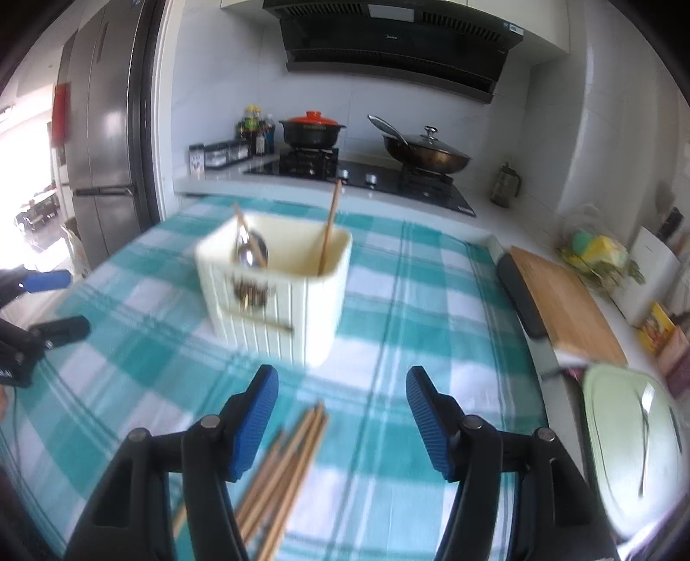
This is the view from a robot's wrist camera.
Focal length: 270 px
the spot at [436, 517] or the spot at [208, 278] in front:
The spot at [436, 517].
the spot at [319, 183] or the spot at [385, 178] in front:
The spot at [319, 183].
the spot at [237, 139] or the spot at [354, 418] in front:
The spot at [354, 418].
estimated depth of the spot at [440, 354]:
34.6 cm.
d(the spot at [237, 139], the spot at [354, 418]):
119.2 cm.
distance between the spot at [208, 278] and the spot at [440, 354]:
31.1 cm.
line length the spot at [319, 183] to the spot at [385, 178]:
27.3 cm.
